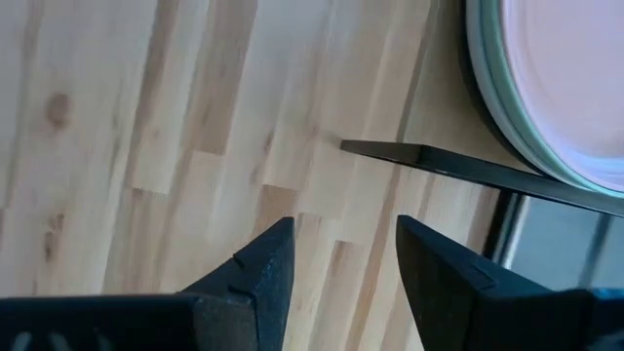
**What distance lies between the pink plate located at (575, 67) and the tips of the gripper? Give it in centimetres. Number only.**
15.6

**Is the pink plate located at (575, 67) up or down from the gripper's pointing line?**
up

